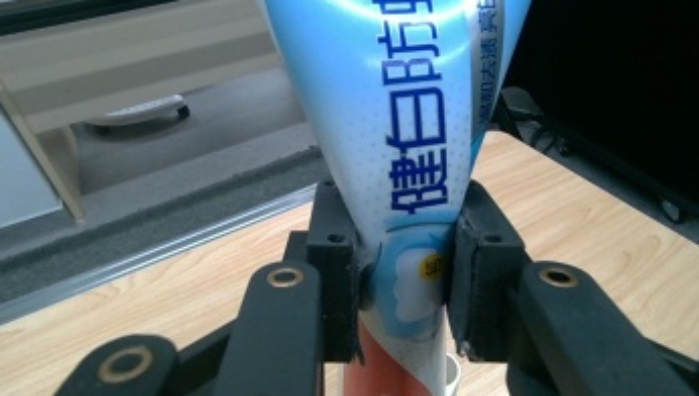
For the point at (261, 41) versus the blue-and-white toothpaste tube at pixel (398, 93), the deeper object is the point at (261, 41).
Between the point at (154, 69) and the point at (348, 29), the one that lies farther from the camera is the point at (154, 69).
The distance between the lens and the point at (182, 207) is 4.9 ft.
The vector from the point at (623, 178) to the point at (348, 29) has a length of 5.5 ft.
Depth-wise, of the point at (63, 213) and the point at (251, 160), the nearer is the point at (63, 213).
